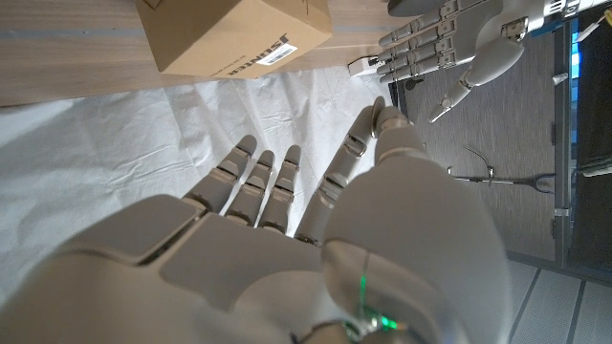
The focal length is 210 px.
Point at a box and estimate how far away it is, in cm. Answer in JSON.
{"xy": [217, 38], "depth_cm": 19.7}
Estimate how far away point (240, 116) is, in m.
0.65
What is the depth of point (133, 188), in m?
0.50
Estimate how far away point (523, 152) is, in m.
1.47
